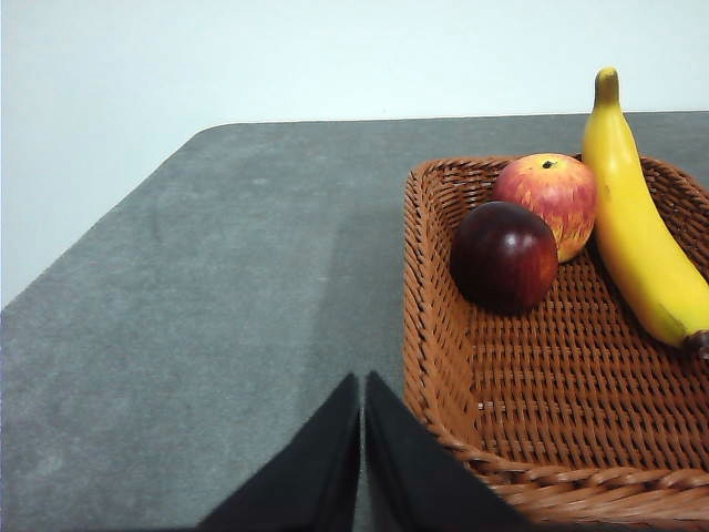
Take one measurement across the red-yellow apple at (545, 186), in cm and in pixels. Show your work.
Actual size ≈ 6.8 cm
Endpoints: (518, 158), (590, 232)
Size in the image = √((590 − 518)² + (232 − 158)²) = 103 px
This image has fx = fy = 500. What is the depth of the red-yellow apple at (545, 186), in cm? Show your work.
Depth = focal length × actual size ÷ size in the image = 500 × 6.8 ÷ 103 = 33.0 cm
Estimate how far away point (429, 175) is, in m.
0.380
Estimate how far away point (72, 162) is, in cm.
75.4
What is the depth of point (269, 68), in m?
0.668
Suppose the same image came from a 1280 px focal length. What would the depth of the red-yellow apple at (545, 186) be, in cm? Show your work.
Depth = focal length × actual size ÷ size in the image = 1280 × 6.8 ÷ 103 = 84.5 cm
